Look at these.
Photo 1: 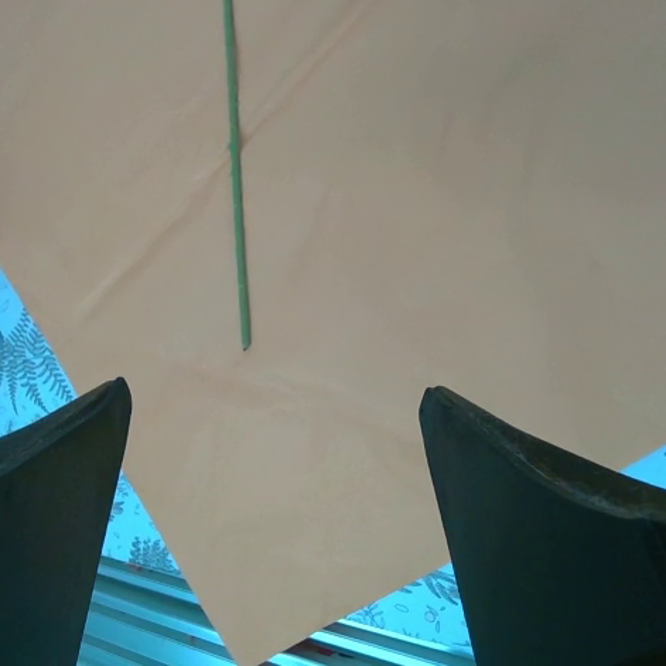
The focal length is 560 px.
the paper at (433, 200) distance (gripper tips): 7.8 inches
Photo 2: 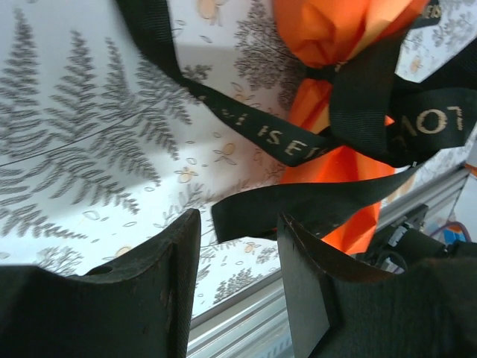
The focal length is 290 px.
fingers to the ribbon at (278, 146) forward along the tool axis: 1.0 inches
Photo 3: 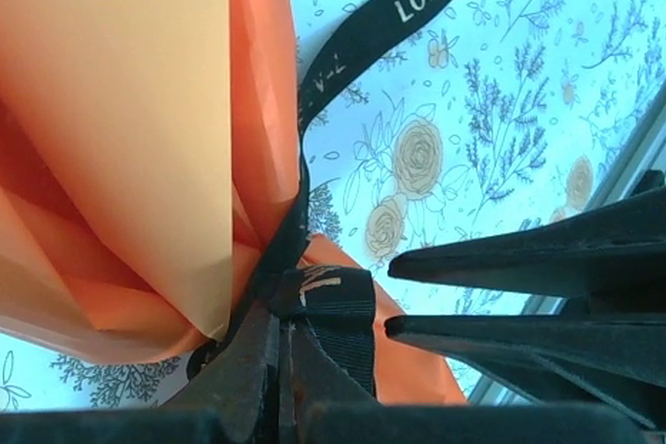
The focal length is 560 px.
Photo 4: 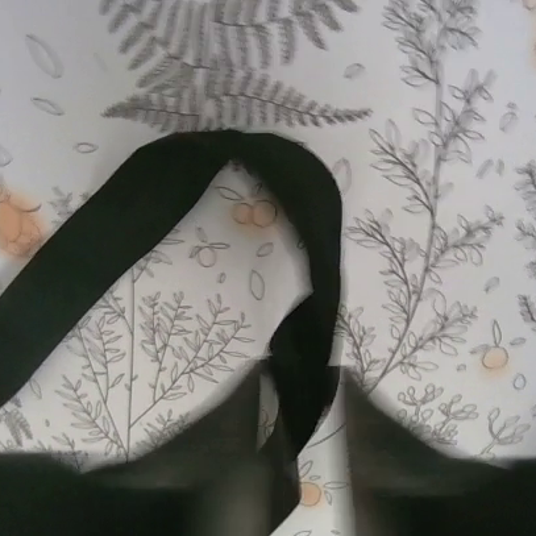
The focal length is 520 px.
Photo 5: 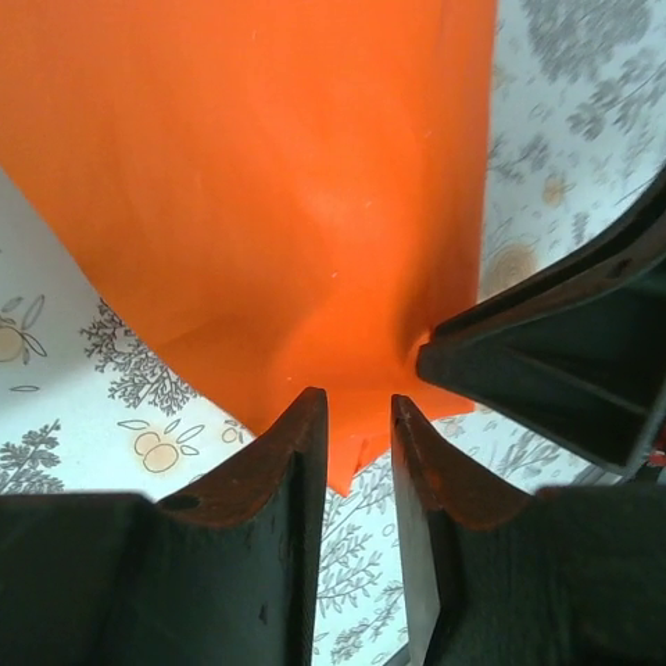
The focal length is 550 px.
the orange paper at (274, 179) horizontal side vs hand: left
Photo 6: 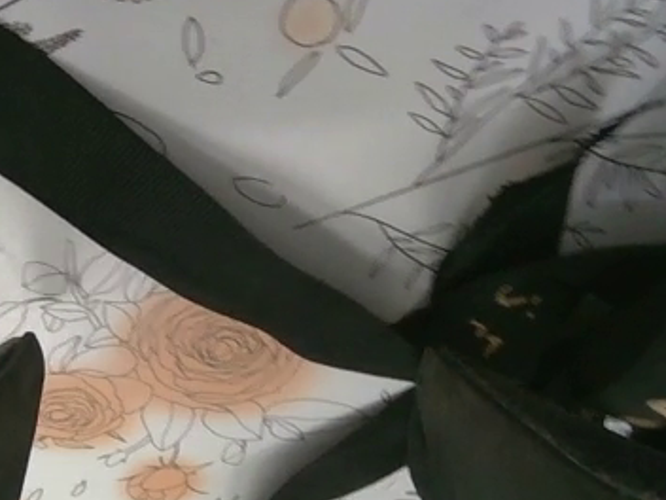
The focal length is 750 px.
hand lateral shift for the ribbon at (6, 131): left: 1.5 inches
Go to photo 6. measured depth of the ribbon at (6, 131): 5.0 inches
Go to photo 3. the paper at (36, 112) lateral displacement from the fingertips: left: 1.9 inches
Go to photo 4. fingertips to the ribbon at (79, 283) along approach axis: 1.5 inches
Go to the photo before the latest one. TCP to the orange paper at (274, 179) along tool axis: 2.8 inches
